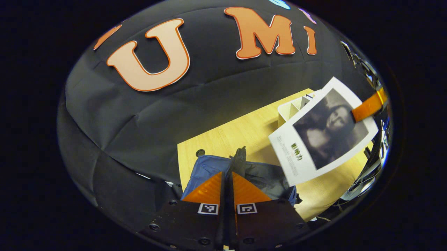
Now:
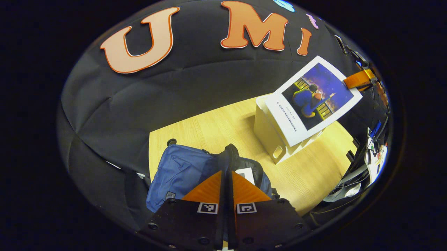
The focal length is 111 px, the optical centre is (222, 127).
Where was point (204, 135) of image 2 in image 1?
[231, 144]
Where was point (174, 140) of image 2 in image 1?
[203, 150]
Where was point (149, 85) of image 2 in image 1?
[173, 101]
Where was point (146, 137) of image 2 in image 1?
[175, 149]
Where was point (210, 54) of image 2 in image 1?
[228, 67]
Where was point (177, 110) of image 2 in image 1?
[203, 122]
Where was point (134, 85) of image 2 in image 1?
[158, 102]
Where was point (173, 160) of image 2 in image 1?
[204, 169]
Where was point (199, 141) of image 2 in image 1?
[226, 150]
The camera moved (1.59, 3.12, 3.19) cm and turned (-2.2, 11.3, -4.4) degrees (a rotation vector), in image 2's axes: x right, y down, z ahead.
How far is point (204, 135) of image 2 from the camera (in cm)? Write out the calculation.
Same point in image 1: (231, 144)
Lens distortion: small
Corrected for the turn = (231, 144) rotated by (2.2, -11.3, 4.4) degrees = (208, 140)
Parallax in y = 140 - 135 = 5 px, too small to triangulate
Estimated depth ≈ 55.2 cm
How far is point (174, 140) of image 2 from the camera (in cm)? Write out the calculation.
Same point in image 1: (203, 150)
Lens distortion: small
Corrected for the turn = (203, 150) rotated by (2.2, -11.3, 4.4) degrees = (178, 144)
Parallax in x = 178 - 174 = 4 px, too small to triangulate
Estimated depth ≈ 54.2 cm
